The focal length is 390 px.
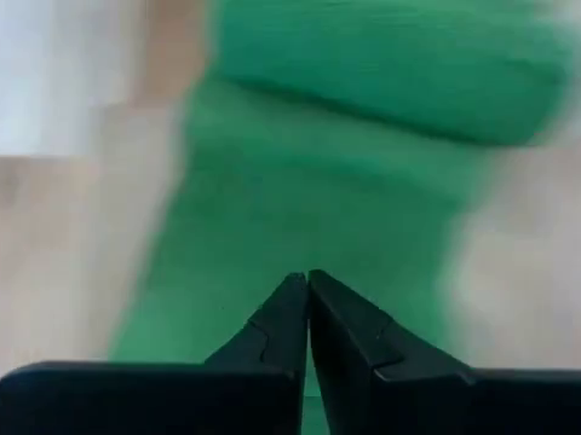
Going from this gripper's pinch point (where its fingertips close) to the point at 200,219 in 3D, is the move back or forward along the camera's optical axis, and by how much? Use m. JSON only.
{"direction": "forward", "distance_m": 0.030}

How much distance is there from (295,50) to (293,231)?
2.59 inches

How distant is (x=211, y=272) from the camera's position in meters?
0.14

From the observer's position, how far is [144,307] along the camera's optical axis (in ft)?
0.45

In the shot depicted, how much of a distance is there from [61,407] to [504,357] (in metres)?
0.14

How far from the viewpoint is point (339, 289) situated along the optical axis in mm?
92

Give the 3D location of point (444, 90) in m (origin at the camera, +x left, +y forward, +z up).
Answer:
(-0.054, 0.142, 0.045)

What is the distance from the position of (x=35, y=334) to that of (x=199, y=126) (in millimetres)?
97

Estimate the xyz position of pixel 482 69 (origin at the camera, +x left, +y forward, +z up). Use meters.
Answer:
(-0.067, 0.141, 0.052)

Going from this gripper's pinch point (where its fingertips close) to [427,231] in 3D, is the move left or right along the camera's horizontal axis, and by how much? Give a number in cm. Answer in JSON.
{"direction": "right", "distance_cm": 4.5}

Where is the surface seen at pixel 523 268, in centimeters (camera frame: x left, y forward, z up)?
(-8.1, 14.2, -1.8)

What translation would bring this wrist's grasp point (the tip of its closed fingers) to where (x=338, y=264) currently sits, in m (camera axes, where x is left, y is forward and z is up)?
(-0.014, 0.029, 0.004)

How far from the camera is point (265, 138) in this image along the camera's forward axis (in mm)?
143

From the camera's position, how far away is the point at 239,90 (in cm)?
14.7

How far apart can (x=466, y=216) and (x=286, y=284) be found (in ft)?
0.27

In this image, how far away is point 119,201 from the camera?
14.2 cm

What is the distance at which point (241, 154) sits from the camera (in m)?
0.14

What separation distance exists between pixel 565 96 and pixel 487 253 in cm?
6.4

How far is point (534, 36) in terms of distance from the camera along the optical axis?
0.14 metres

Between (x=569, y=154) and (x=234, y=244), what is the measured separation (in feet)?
0.41

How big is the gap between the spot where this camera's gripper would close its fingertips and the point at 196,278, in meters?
0.04

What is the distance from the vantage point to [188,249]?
5.47 inches
